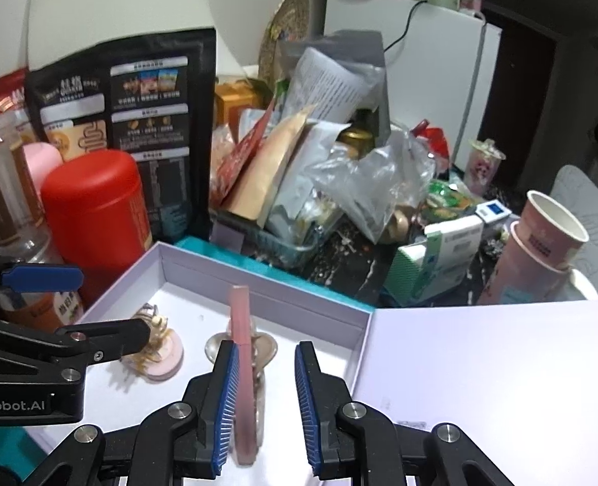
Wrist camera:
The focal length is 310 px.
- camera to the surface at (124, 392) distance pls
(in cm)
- 21.5 centimeters
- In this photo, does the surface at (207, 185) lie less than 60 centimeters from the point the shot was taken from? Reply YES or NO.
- YES
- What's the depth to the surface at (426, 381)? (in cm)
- 18.1 centimeters
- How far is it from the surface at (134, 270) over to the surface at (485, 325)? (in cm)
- 30.7 centimeters
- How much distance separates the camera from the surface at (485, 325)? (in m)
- 0.199 meters
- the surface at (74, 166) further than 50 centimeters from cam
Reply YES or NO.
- NO
